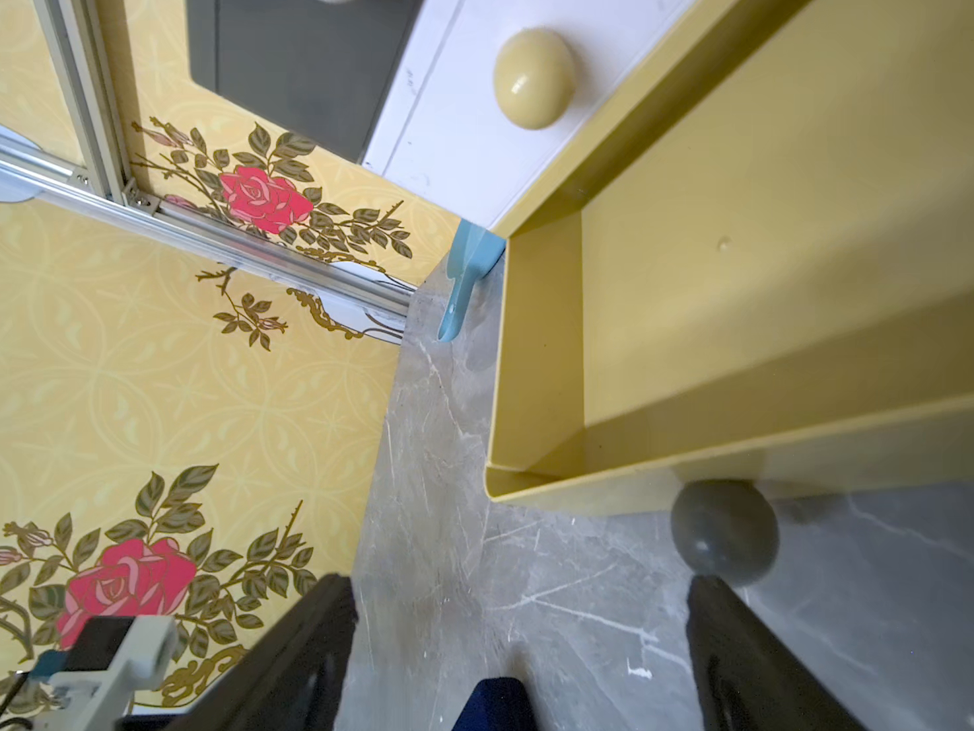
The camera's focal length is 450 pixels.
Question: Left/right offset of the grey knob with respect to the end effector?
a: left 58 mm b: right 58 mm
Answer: b

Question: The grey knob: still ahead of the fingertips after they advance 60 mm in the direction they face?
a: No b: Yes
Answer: a

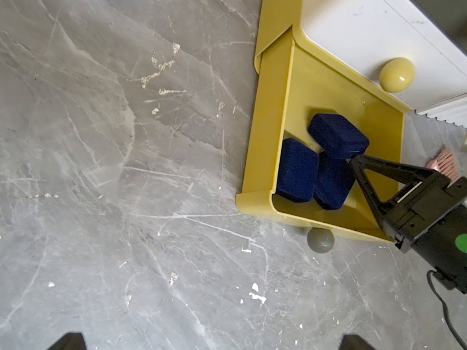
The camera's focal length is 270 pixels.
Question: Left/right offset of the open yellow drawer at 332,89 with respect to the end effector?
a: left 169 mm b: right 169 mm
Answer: b

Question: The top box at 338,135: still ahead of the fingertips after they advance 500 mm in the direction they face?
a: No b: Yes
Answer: a

